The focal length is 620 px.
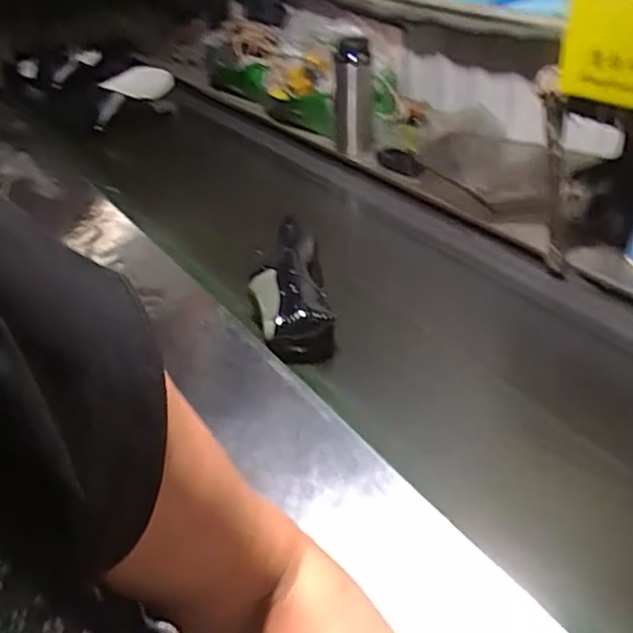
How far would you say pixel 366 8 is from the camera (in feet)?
4.290

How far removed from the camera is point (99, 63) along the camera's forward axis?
6.339ft

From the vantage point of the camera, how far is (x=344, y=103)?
4.131ft

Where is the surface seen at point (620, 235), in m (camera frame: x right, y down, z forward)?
(0.504, -0.134, 1.031)

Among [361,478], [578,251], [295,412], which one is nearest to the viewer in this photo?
[361,478]

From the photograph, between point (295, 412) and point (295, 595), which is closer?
point (295, 595)

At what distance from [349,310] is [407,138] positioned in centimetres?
54.9

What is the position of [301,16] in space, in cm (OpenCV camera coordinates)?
(-3.6, -70.0, 145.2)

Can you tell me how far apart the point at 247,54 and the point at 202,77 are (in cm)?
30.8

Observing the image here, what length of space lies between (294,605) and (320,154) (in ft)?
3.723

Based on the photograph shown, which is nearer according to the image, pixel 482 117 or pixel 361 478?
pixel 361 478

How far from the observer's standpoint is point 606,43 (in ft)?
2.222

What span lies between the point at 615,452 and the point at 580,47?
0.456 metres

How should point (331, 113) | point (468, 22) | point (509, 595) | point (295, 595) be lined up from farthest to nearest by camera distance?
1. point (331, 113)
2. point (468, 22)
3. point (509, 595)
4. point (295, 595)

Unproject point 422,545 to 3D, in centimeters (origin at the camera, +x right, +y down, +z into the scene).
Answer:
(9.7, 21.0, 56.8)

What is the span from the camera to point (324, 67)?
131.6cm

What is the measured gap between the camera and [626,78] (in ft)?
2.327

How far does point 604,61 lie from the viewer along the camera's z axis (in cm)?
69.7

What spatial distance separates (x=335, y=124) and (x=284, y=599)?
1.111 metres

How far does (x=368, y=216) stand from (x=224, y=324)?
43.3 cm

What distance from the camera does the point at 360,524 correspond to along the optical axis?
23.72 inches

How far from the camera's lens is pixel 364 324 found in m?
0.895

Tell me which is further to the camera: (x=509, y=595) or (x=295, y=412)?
(x=295, y=412)
